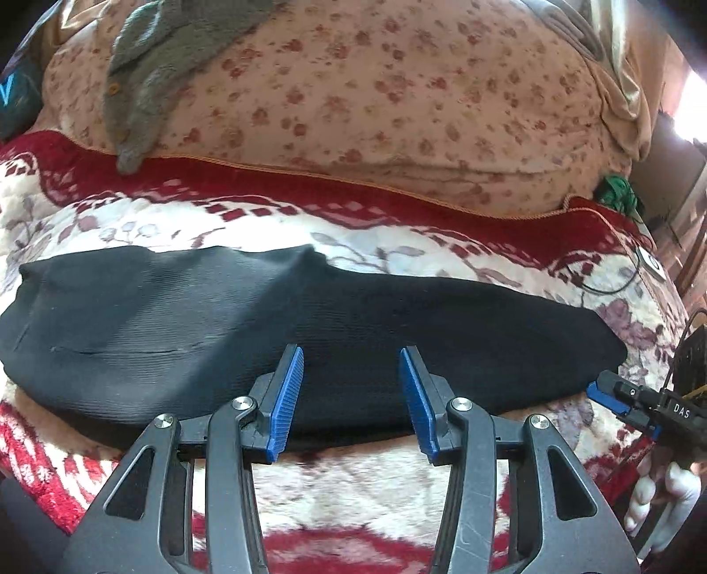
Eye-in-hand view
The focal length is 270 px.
The surface at (x=503, y=85) and the surface at (x=171, y=421) sit about 0.629m from each other.
The surface at (x=435, y=311) and the surface at (x=290, y=292) sit about 0.109m from each other.
The surface at (x=244, y=224) and the surface at (x=504, y=295) sit about 0.270m from each other.
The distance from the camera to the surface at (x=435, y=311) is 0.201m.
